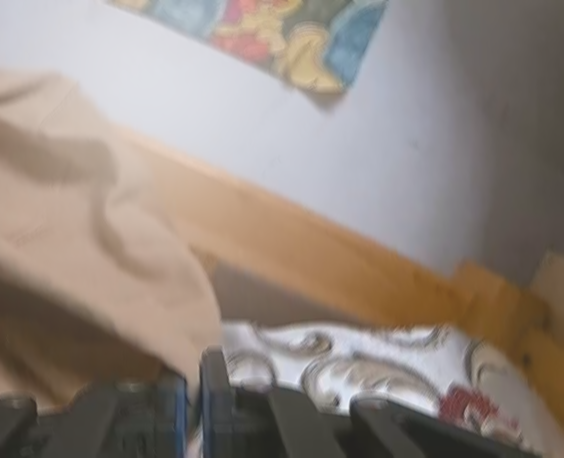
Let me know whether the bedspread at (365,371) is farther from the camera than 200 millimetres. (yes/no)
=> yes
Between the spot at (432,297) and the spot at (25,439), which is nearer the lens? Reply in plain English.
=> The spot at (25,439) is closer.
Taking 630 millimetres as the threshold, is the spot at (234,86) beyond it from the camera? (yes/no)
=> no
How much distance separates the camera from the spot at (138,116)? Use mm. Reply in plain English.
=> About 405 millimetres.
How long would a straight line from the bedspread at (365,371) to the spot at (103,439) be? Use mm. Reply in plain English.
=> roughly 227 millimetres
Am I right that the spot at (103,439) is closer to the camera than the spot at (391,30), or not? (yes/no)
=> yes
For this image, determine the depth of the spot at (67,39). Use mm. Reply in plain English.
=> I'd estimate 383 millimetres.
